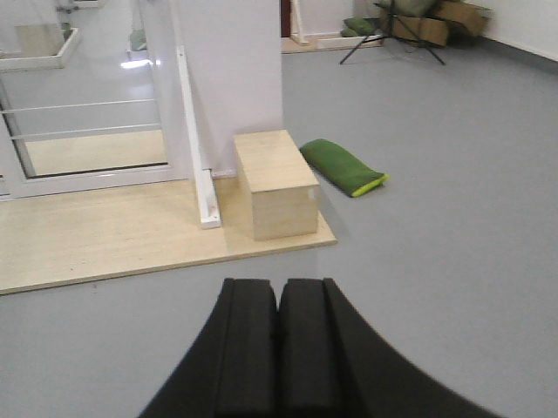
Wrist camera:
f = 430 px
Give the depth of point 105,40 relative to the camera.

160.4 cm.

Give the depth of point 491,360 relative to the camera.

114.3 cm.

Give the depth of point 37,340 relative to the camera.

119.9 cm.

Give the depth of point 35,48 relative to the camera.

156.4 cm.

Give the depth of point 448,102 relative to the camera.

280.3 cm.

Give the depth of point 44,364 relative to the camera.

113.2 cm.

